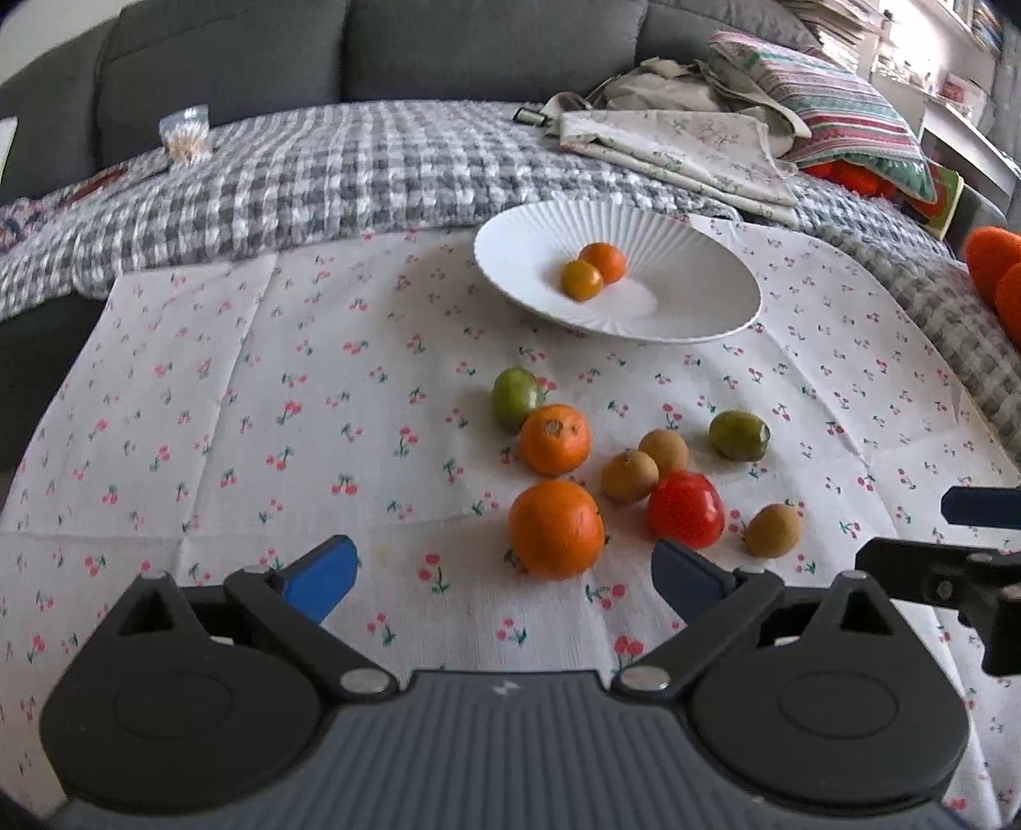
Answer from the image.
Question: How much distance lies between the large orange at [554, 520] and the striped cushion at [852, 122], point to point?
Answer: About 0.785 meters apart.

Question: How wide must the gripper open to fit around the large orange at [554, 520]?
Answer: Around 0.037 meters, I'd say.

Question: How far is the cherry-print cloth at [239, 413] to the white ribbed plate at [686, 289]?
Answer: Estimated: 0.327 meters.

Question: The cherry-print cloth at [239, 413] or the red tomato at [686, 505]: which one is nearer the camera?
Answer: The red tomato, it seems.

